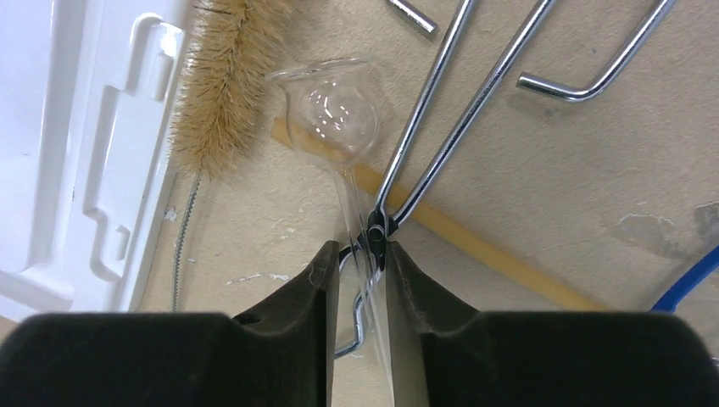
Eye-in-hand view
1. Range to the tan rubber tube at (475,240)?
Depth: 149 mm.
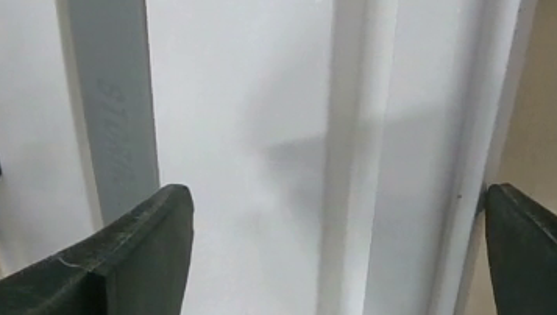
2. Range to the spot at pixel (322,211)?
Depth: 164 mm.
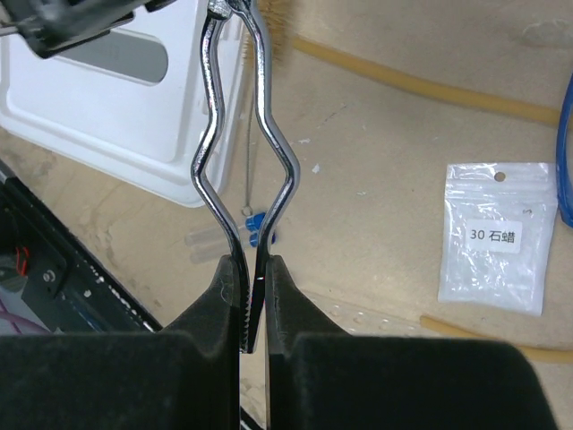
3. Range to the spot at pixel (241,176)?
Depth: 312 mm.
